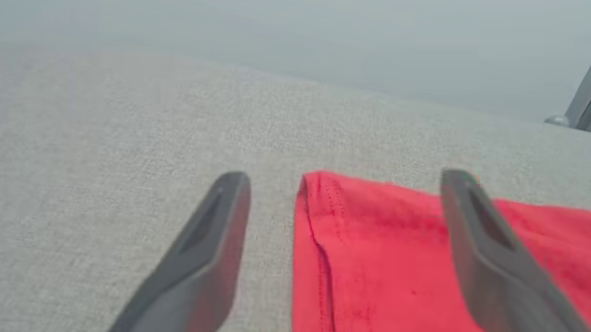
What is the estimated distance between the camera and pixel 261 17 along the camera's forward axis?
65.4cm

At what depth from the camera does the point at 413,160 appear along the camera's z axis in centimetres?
31.8

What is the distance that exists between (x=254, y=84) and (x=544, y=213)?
0.232m

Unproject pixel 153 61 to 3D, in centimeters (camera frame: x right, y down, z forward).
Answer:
(-11.4, -8.5, 40.5)

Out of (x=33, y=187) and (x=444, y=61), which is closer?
(x=33, y=187)

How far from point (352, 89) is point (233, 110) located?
0.104 metres

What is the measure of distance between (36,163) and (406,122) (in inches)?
9.53

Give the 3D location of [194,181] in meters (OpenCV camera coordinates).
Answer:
(-0.055, 0.008, 0.278)

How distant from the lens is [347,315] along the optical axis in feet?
0.688

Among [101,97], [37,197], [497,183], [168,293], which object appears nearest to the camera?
[168,293]

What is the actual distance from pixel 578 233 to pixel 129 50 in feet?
1.199

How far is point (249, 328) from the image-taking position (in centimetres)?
20.8

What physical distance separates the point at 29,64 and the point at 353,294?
1.003ft

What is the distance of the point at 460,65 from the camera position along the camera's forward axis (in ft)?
2.169

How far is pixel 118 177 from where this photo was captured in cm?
27.7

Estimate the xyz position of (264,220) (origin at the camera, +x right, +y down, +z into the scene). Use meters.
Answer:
(-0.015, 0.029, 0.258)

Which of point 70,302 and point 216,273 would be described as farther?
point 70,302

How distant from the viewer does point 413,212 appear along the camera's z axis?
25.0 centimetres

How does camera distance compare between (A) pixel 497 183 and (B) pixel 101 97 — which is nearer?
(A) pixel 497 183

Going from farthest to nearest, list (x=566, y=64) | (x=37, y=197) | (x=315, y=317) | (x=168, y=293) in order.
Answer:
1. (x=566, y=64)
2. (x=37, y=197)
3. (x=315, y=317)
4. (x=168, y=293)

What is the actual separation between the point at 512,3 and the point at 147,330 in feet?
2.159

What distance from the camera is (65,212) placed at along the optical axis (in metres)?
0.254

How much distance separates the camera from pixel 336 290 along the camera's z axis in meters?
0.217
